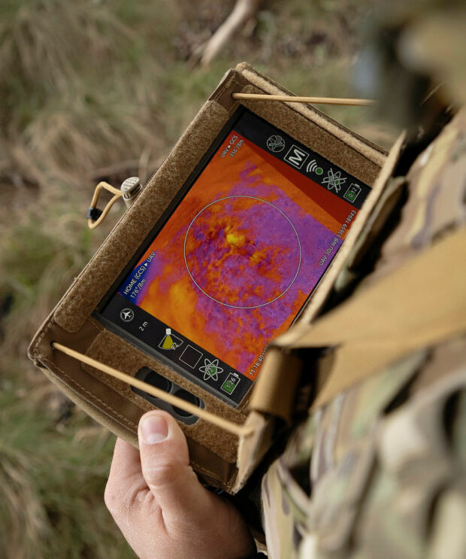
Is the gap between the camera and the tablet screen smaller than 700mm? Yes.
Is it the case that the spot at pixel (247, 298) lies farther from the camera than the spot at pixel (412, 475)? Yes.
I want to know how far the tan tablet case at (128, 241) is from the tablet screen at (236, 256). Approx. 60mm.
